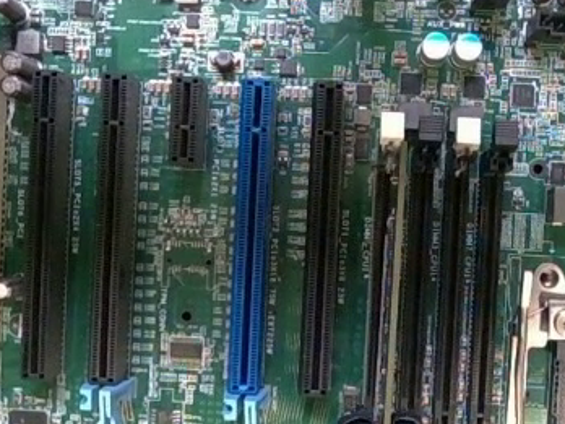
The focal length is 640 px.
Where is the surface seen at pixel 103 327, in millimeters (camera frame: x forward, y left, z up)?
(185, 51, -33)

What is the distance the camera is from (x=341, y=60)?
193mm

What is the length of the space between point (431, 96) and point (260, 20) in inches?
2.19

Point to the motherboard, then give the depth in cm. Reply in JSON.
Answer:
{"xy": [168, 299], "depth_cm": 19.4}

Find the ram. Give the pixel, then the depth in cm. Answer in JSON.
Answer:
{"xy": [383, 345], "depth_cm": 18.4}

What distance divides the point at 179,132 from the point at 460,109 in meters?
0.08

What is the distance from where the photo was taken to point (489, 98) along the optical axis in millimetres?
188

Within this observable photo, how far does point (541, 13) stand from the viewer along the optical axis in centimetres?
18.0

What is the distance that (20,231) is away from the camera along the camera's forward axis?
198 mm

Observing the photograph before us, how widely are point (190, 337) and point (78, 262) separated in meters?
0.04

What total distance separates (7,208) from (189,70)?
69 millimetres

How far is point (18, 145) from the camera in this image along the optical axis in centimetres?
19.9

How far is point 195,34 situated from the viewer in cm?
19.7

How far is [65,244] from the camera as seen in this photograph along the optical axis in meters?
0.19

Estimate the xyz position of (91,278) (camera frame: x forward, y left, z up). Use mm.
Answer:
(195, 57, -20)

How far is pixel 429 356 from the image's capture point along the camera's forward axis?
18.4 cm
